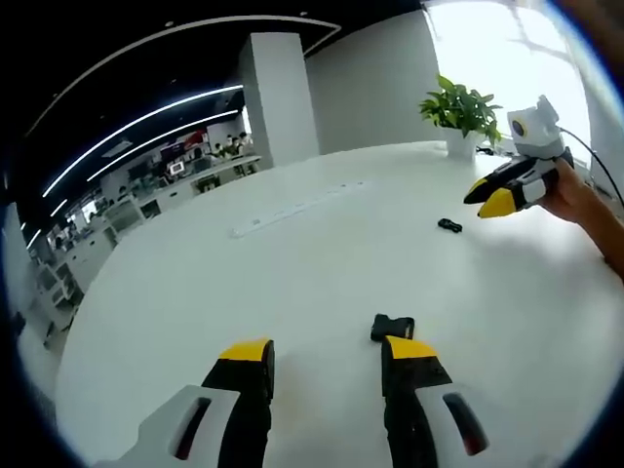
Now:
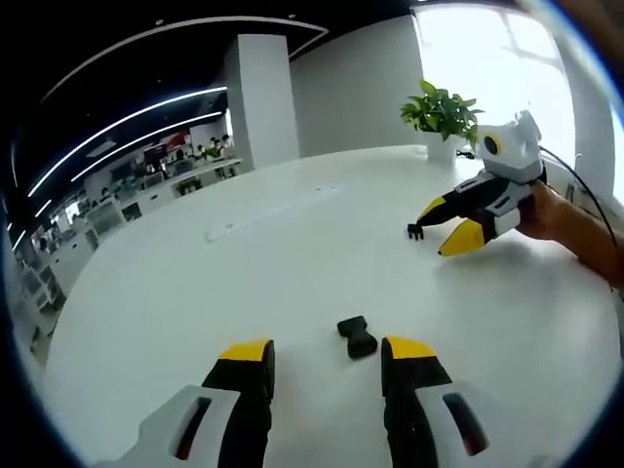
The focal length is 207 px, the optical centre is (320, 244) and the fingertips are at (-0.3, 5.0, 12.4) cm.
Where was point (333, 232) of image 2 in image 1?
[363, 227]
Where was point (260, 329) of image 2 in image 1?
[277, 327]
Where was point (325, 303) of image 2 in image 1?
[348, 301]
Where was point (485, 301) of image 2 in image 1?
[512, 296]
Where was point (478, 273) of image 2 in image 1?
[505, 268]
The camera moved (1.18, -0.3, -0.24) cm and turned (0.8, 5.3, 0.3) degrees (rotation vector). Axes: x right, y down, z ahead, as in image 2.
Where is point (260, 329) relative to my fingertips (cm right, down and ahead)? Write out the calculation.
In image 1: (277, 327)
Lens distortion: too large to triangulate
Depth ≈ 14.6 cm
Right of the camera ≈ -4.6 cm
Down from the camera ≈ 6.5 cm
Offset = (right, down, depth) - fingertips = (-4.6, 6.5, 14.6) - (-0.3, 5.0, 12.4) = (-4.3, 1.5, 2.2) cm
Between the fingers? no
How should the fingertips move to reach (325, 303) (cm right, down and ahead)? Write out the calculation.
In image 1: (348, 301)
Lens distortion: too large to triangulate
Depth ≈ 16.4 cm
Right of the camera = (x - centre x) × depth / focal length = (325 - 320) × 16.4 / 207 = 0.4 cm
Down from the camera = (y - centre y) × depth / focal length = (303 - 244) × 16.4 / 207 = 4.7 cm
Offset = (right, down, depth) - fingertips = (0.4, 4.7, 16.4) - (-0.3, 5.0, 12.4) = (0.7, -0.3, 4.0) cm
Between the fingers? no
